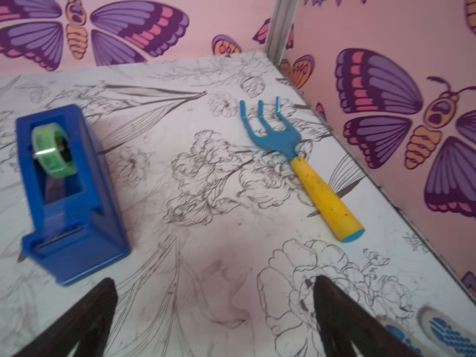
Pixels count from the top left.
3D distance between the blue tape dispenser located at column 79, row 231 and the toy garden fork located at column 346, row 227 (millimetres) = 231
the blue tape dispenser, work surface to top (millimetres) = 79
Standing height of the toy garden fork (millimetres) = 24
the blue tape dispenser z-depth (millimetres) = 143
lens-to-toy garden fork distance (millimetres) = 195
